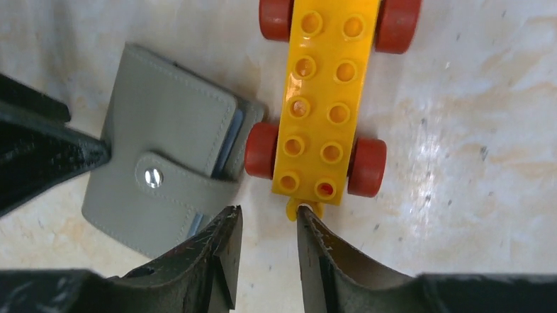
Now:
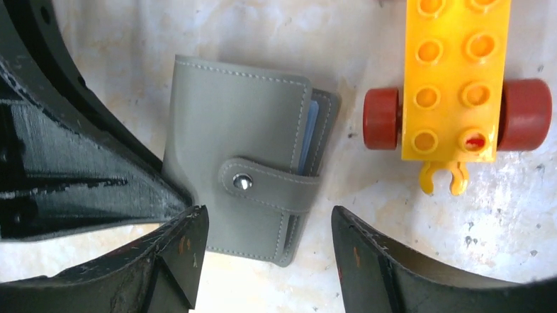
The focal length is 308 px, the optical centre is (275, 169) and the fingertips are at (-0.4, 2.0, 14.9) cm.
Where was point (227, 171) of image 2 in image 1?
[140, 163]
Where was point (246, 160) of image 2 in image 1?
[160, 156]
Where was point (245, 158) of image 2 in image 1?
[159, 155]
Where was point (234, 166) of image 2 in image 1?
[147, 160]
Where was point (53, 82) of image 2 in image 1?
out of view
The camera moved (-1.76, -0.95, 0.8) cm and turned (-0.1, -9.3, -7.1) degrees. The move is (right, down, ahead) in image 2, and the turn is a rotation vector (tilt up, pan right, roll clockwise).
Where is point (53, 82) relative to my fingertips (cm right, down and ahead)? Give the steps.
Match in image 1: out of view, so can't triangulate
Depth: about 14.1 cm
Right of the camera: about -10.3 cm
Down from the camera: about -4.1 cm
Offset = (right, down, depth) - fingertips = (-10.3, -4.1, 14.1) - (-0.4, 2.0, 14.9) = (-9.9, -6.1, -0.8) cm
Is that point where the fingertips would close? no
